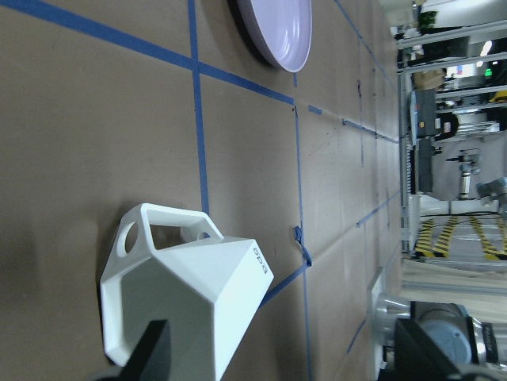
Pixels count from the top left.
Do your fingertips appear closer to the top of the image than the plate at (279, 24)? No.
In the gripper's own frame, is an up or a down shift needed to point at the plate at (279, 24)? It's up.
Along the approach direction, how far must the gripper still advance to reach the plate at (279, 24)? About 32.6 cm along the axis.
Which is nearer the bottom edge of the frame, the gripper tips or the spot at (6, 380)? The spot at (6, 380) is closer to the bottom edge than the gripper tips.
